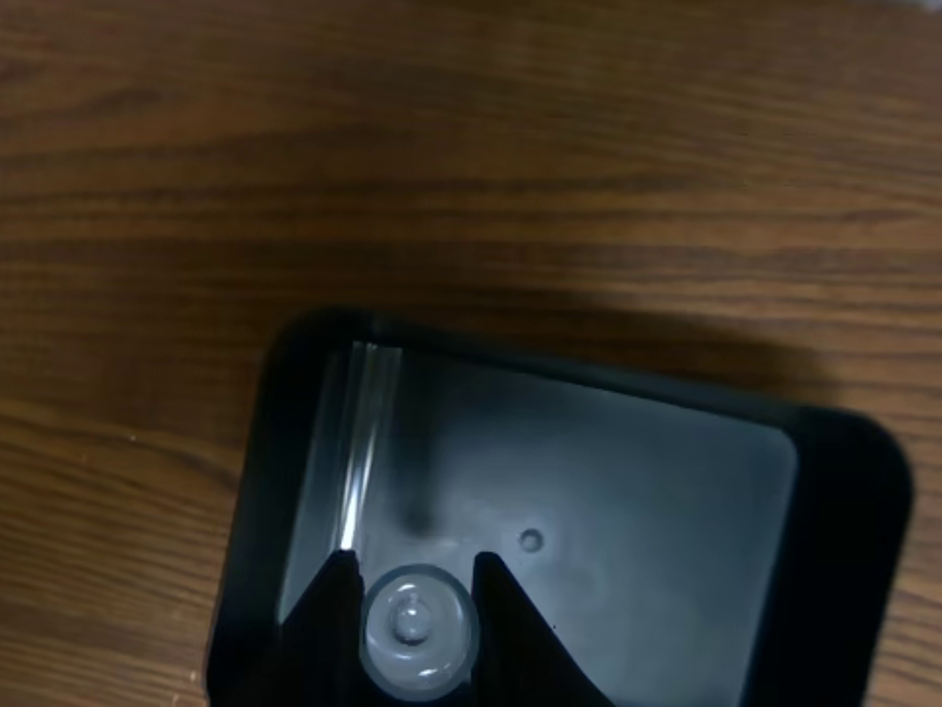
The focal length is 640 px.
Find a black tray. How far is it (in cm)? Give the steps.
Location: (838, 531)
Edges: (239, 497), (880, 627)
Size in pixels = √((880 − 239)² + (627 − 497)²) = 654 px
True size ≈ 18.8 cm
Depth = focal length × true size ÷ size in pixels = 640 × 18.8 ÷ 654 = 18.4 cm
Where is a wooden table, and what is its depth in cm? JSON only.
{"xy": [34, 234], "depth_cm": 23.4}
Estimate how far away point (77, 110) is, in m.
0.232
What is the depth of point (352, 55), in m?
0.226
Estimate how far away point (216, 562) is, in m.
0.231
